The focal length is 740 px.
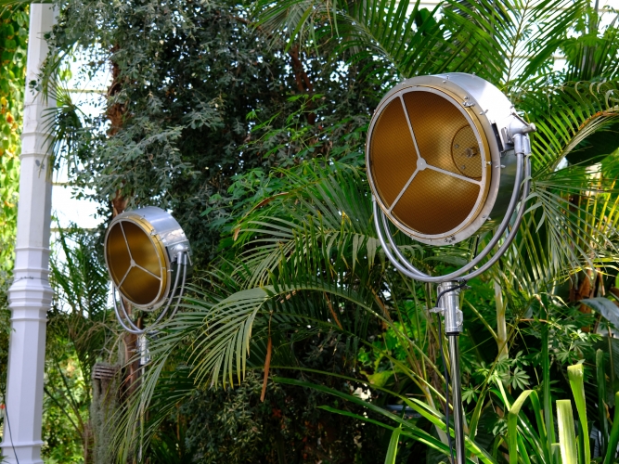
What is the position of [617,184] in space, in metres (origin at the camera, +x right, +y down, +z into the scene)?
(1.69, -0.26, 4.07)

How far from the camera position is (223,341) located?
8.57ft

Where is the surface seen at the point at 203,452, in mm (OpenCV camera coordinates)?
(-524, 1092, 3695)

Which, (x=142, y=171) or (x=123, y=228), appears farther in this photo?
(x=142, y=171)

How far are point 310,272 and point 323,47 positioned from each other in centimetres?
185

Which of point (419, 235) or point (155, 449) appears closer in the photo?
point (419, 235)

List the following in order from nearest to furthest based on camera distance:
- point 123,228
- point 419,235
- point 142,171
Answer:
point 419,235
point 123,228
point 142,171

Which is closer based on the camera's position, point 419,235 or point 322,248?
point 419,235

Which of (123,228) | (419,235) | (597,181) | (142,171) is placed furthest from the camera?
(142,171)

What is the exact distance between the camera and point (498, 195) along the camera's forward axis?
169 centimetres

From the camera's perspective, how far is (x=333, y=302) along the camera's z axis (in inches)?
131

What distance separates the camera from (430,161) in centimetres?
189

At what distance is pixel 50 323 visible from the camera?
17.6 ft

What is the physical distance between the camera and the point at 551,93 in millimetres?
2758

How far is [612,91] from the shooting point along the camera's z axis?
243 cm

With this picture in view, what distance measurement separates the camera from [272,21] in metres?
3.81

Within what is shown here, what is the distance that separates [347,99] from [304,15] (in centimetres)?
143

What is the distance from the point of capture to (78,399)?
7.40 meters

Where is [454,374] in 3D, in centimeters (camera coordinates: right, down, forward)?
(35, 35, 182)

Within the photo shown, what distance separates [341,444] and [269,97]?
2.05 meters

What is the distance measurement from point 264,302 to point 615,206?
134 cm

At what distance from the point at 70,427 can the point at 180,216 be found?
3207mm

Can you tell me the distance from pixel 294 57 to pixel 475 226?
2.87m
